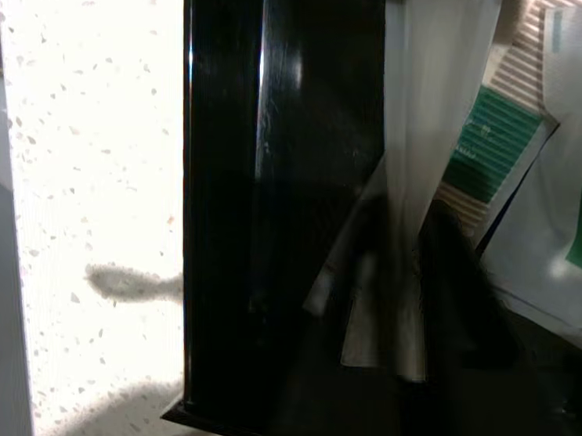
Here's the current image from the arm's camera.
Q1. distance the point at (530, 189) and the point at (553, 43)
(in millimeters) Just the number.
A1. 40

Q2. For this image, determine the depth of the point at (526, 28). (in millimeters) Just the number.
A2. 130

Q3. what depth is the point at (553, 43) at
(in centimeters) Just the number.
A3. 12.5

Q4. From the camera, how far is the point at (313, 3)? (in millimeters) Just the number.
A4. 158

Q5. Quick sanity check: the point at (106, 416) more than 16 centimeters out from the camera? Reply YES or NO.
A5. YES

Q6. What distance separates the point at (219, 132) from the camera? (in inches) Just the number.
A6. 5.8

